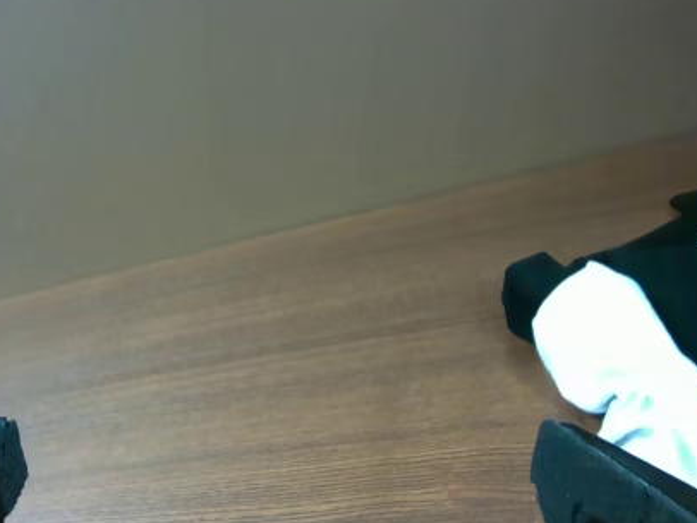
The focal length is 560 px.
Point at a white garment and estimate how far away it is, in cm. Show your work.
Pixel: (624, 374)
Edge pixels: (602, 422), (688, 359)
Size in pixels = √((688 − 602)² + (422 − 359)²) = 107 px
Actual size ≈ 5.3 cm
Distance from the camera = focal length × actual size / size in pixels = 560 × 5.3 / 107 = 27.7 cm
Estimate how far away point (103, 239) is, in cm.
68.1
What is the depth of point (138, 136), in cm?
60.9
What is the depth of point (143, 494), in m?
0.353
